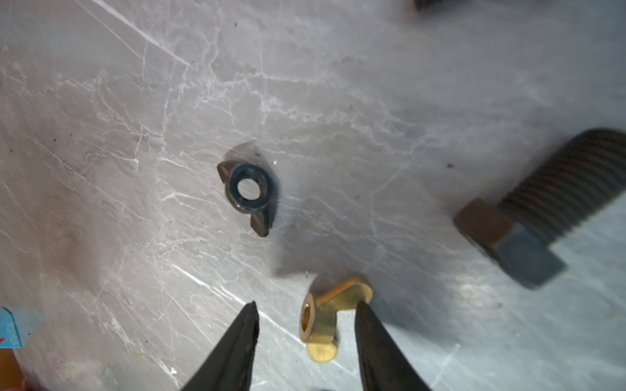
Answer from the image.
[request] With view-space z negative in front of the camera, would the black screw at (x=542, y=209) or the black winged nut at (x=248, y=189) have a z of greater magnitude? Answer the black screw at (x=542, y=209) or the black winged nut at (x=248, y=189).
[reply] the black winged nut
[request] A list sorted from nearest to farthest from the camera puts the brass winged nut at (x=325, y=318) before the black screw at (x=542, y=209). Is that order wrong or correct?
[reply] wrong
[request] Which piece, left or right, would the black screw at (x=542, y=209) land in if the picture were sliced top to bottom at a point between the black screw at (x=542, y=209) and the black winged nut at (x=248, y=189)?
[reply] right
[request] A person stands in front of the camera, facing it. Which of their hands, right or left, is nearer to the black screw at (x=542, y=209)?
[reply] left
